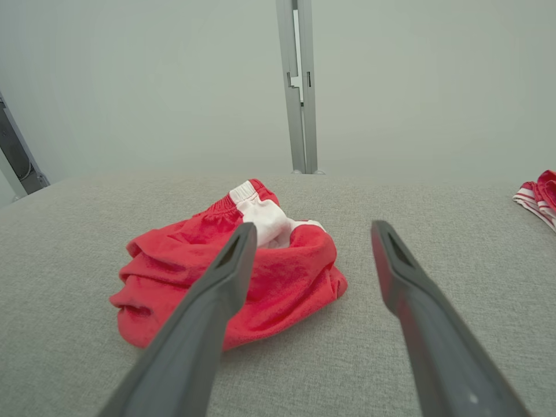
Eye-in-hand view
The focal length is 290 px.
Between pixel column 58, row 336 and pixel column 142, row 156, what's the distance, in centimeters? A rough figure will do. 83
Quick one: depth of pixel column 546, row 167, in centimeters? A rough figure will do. 64
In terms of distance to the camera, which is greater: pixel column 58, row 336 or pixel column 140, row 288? pixel column 58, row 336
